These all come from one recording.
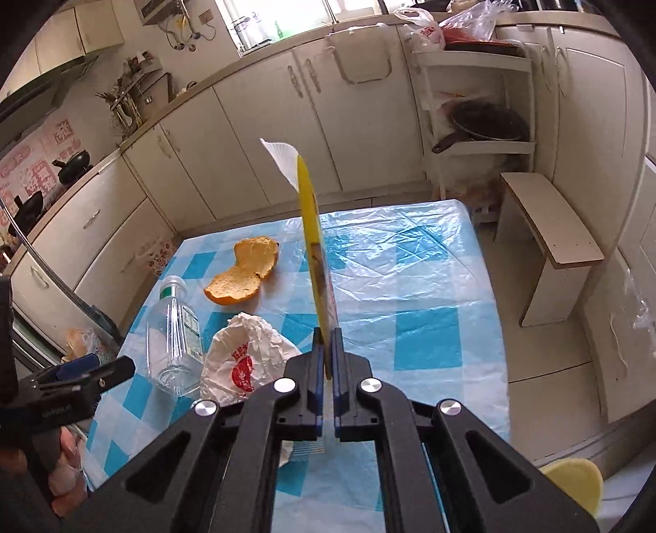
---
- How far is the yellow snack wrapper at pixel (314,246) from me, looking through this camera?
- Around 9.8 cm.
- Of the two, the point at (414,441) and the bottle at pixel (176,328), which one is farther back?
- The bottle at pixel (176,328) is farther.
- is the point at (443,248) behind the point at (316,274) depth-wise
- yes
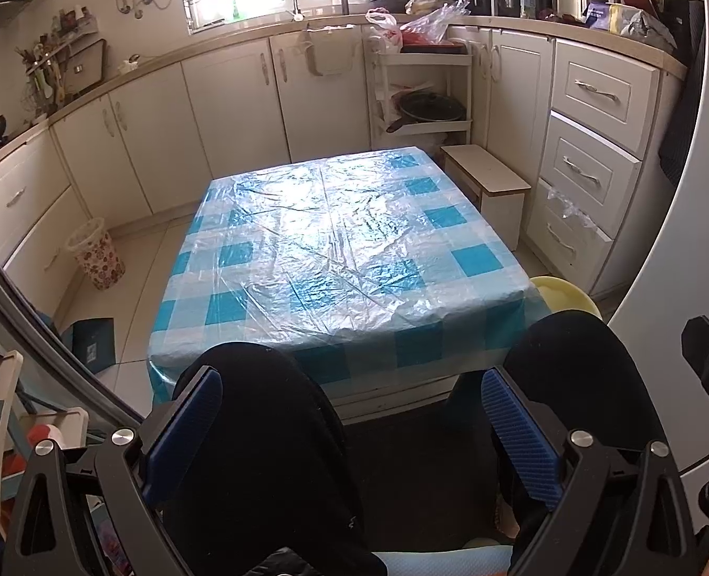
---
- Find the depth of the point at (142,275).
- That's 114.0 cm.
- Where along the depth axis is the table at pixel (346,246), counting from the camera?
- Maybe 45.6 cm.
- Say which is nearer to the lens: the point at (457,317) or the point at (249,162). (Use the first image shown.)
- The point at (457,317), I think.
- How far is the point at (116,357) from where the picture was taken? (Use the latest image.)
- About 85.4 cm.
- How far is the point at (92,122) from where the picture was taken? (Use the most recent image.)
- Roughly 92.3 cm from the viewpoint.
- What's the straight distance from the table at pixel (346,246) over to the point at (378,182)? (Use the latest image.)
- Around 20.1 cm.
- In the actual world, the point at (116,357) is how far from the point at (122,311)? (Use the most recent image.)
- My estimate is 22.3 cm.
